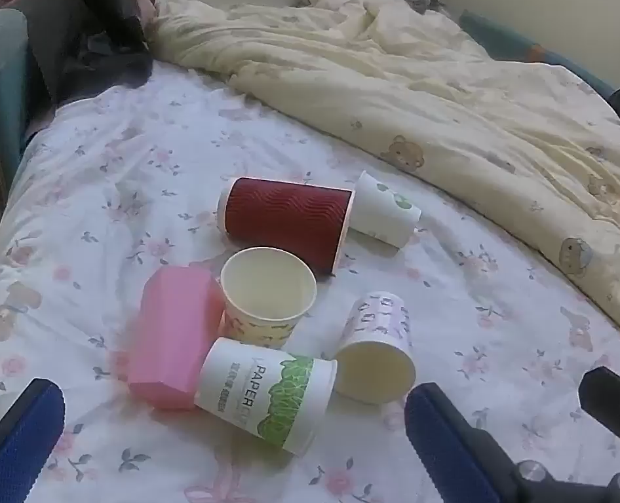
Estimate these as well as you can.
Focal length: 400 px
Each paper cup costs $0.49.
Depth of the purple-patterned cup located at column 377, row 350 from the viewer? 28.2 cm
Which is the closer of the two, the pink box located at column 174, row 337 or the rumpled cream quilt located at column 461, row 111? The pink box
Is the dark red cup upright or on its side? The dark red cup is lying on its side.
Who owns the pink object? The photo can't show who owns the pink object.
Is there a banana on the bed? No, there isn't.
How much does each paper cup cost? Each paper cup costs $0.49.
